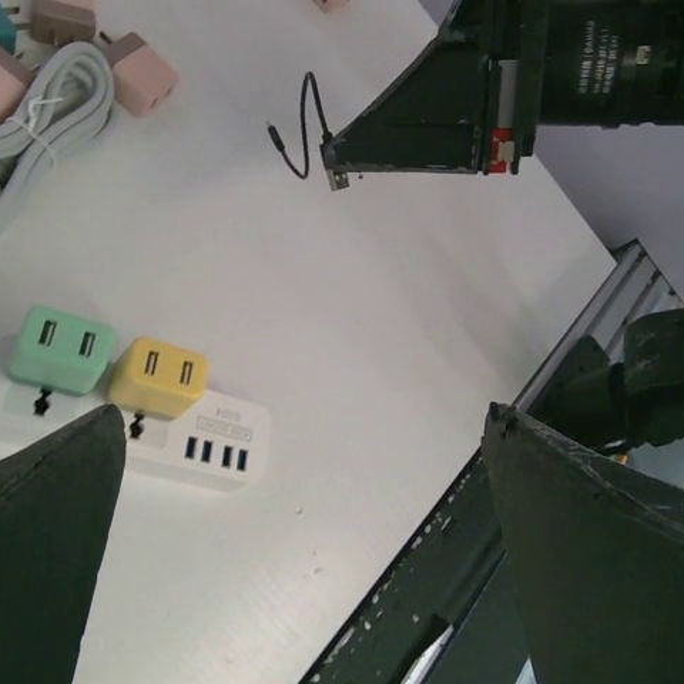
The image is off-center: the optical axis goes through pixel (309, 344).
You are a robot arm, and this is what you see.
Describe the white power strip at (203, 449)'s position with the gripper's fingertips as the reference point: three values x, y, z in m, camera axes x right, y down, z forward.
(-0.058, 0.041, 0.193)
